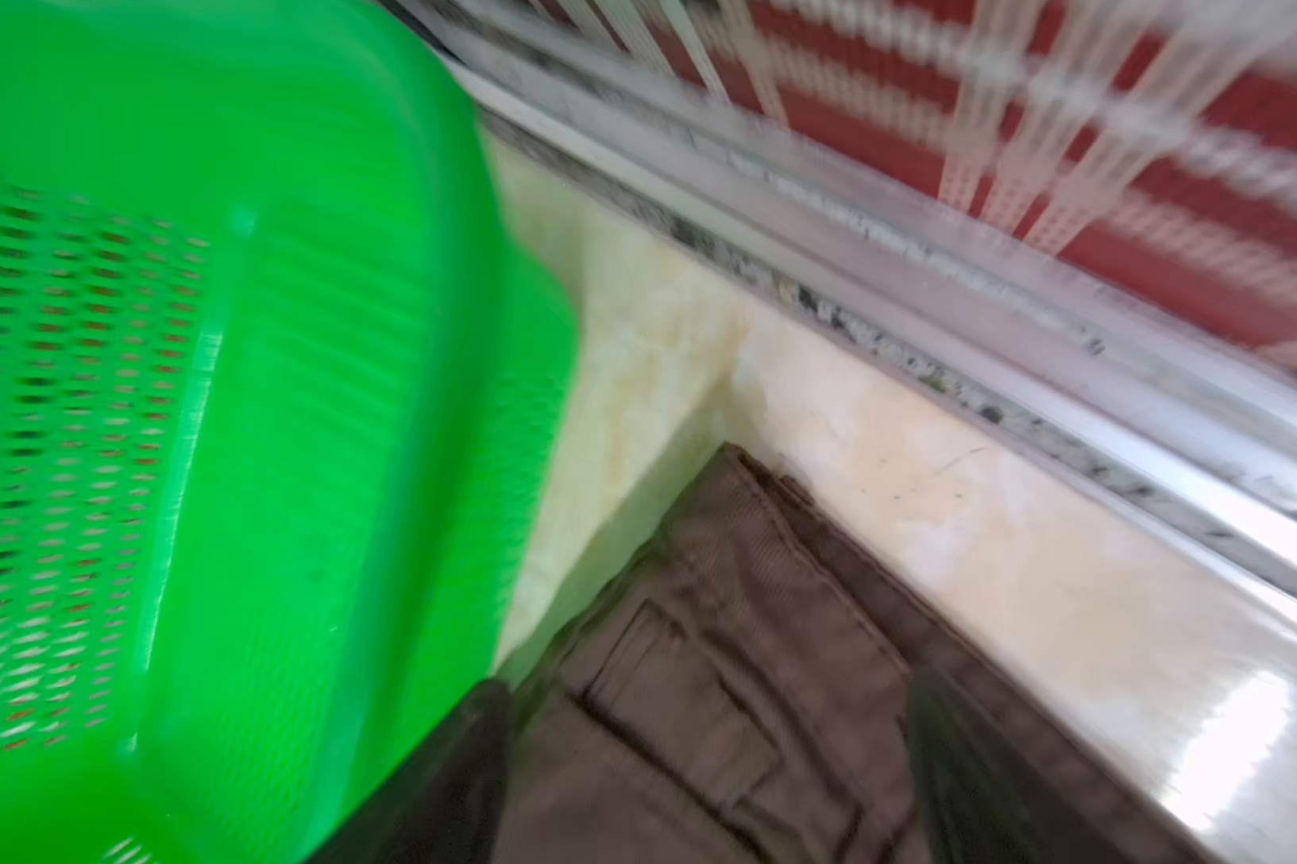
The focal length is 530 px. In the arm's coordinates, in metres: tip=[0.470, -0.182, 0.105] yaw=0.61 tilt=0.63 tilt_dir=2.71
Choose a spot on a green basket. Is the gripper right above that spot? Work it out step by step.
Green basket: pixel (256, 345)
Spot straight below the gripper: (784, 619)
Gap right in the image ≈ -0.250 m
Gap up in the image ≈ 0.093 m
Image right, in the arm's axes = (cos(yaw), sin(yaw)) = (cos(0.61), sin(0.61)) = (0.820, 0.573)
Image up, in the arm's axes = (-sin(yaw), cos(yaw)) = (-0.573, 0.820)
Move = gap right × image right + gap up × image up = -0.250 × (0.820, 0.573) + 0.093 × (-0.573, 0.820) = (-0.258, -0.067) m
Goal = tip + move = (0.470, -0.182) + (-0.258, -0.067) = (0.212, -0.249) m
Distance to move = √((-0.258)² + (-0.067)²) = 0.267 m
Lined up (within 0.02 m)? 0.267 ≥ 0.02, so no
